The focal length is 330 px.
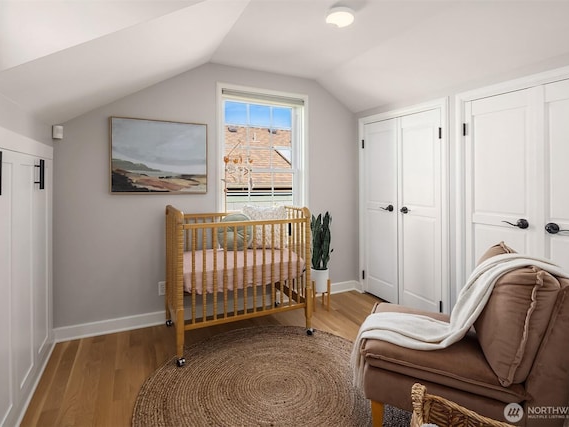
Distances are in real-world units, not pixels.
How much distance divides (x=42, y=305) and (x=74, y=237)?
2.05 feet

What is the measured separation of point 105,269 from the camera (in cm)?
268

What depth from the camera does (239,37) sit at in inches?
101

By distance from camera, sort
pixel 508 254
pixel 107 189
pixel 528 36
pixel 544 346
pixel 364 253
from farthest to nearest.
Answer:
pixel 364 253 → pixel 107 189 → pixel 528 36 → pixel 508 254 → pixel 544 346

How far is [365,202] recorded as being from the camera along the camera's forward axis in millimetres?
3756

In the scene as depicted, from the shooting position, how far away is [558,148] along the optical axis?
2.14 metres

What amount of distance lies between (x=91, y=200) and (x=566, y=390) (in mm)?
3076

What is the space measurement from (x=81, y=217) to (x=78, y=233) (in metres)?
0.13

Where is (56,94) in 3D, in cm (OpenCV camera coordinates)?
(-126, -66, 176)

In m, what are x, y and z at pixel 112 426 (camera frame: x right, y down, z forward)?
(-0.88, 1.09, 1.64)

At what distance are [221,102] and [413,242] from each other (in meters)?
2.31

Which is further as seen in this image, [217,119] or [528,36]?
[217,119]

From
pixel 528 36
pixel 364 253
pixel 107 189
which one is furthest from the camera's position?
pixel 364 253

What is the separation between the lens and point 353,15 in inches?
86.0

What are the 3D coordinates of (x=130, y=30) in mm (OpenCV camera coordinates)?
(-677, -804, 1410)

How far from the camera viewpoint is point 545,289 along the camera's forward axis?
125cm

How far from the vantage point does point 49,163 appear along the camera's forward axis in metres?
2.32

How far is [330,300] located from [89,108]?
2.88 metres

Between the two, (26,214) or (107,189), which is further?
(107,189)

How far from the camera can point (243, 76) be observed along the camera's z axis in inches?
126

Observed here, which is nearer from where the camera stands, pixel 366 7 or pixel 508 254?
pixel 508 254

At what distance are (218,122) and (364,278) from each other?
236 centimetres

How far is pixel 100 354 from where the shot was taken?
2.36 metres
